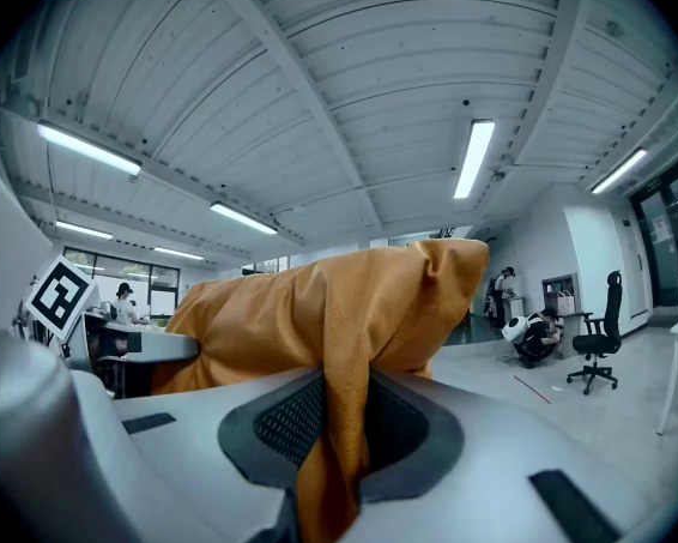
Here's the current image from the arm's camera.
Which sits closer to the camera, the spot at <341, 143> or the spot at <338, 219>, in this frame? Answer in a sentence.
The spot at <341, 143> sits closer.
Camera distance of the spot at <231, 167>, in centimetres? Answer in a sentence.
The spot at <231, 167> sits about 186 cm away.
The spot at <198, 223> — depth, in centimetres? Answer in a sentence.
The depth is 295 cm.
Depth of the spot at <376, 201> from the viewer, in centimetres? Answer in a sentence.
Its depth is about 287 cm.
what is distance of the spot at <340, 222> to the camera
Measure in centimetres. Answer in a sentence.
It's about 357 cm away.
